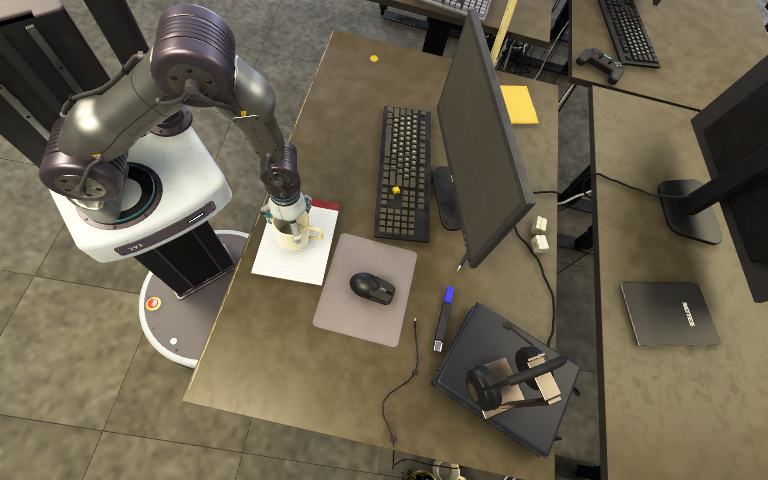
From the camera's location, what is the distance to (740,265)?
1.028 meters

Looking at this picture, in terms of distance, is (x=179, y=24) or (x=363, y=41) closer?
(x=179, y=24)

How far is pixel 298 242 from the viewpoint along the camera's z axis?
84.5cm

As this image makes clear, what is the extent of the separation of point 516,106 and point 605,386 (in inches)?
33.94

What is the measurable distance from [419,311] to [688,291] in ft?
2.192

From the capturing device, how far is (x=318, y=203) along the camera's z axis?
102.9 centimetres

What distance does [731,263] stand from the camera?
1.027 meters

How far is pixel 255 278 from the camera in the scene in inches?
36.64

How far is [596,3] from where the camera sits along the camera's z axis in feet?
4.873

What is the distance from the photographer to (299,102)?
6.988ft

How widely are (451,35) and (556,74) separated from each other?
28.04 inches

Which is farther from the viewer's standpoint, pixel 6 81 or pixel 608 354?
pixel 608 354

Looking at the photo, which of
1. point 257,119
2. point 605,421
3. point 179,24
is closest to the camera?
point 179,24

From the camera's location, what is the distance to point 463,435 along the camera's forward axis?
83.9 cm

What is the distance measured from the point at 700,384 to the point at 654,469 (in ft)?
0.764

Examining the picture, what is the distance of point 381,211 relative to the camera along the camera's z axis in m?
1.024

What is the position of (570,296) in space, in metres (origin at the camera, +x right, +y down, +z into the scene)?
(0.877, 0.266, 1.829)

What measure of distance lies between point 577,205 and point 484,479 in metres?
1.375

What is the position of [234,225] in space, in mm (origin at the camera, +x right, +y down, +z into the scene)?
(-684, -66, 1780)

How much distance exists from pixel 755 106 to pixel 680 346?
1.978 feet

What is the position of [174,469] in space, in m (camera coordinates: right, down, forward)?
(-0.735, 0.805, 1.366)

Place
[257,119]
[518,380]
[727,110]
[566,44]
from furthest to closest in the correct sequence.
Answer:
[566,44]
[727,110]
[518,380]
[257,119]

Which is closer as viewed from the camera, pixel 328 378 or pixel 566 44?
pixel 328 378
